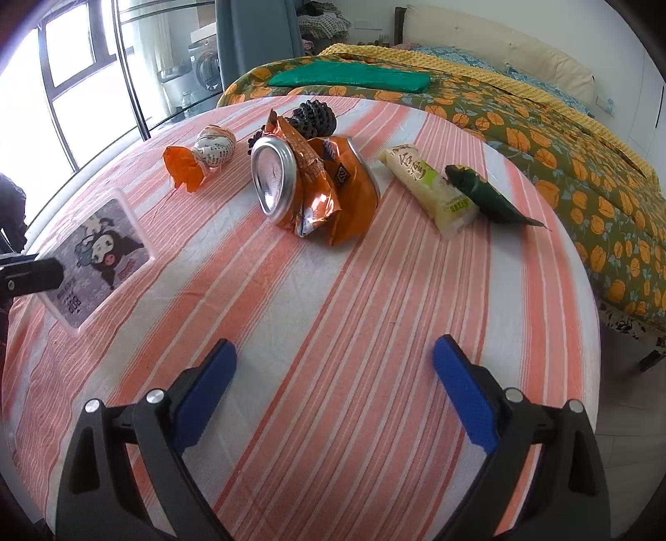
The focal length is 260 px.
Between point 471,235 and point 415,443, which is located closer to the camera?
point 415,443

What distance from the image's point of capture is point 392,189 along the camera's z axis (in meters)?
0.188

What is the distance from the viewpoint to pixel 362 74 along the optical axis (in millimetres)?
458

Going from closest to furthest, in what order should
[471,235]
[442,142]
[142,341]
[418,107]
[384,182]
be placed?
[142,341] → [471,235] → [384,182] → [442,142] → [418,107]

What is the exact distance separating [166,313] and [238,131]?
272mm

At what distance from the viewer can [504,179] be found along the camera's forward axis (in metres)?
0.208

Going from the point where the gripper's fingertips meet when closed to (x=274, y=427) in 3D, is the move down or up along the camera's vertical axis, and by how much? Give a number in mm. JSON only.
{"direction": "down", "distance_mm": 27}

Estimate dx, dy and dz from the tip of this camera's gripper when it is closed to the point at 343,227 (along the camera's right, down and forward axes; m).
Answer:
(0.005, -0.063, 0.009)

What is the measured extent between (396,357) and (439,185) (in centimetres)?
11.8

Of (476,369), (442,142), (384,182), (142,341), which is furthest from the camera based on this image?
(442,142)

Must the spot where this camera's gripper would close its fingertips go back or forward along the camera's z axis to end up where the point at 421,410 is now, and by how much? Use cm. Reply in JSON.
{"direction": "back", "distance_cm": 3.5}

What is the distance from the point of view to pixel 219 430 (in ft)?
0.292

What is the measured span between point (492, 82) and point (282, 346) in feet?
3.680

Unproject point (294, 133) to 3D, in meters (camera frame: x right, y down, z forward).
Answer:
(-0.024, -0.087, 0.138)

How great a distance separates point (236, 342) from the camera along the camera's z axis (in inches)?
4.55

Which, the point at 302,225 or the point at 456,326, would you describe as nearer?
the point at 456,326

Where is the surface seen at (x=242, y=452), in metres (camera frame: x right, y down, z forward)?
(-0.038, 0.075, 0.084)

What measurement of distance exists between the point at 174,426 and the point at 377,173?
8.46 inches

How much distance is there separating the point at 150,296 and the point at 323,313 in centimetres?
11.2

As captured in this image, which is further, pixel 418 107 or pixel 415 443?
pixel 418 107

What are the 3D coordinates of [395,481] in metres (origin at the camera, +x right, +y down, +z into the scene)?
(0.025, 0.083, 0.076)

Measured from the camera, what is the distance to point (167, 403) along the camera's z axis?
6.1cm

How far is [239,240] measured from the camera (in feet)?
0.516

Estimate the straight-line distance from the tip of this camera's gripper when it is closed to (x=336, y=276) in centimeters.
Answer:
3.7

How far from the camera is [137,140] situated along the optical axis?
192.9cm

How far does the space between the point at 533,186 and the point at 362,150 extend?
196 mm

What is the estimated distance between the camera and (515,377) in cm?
9.7
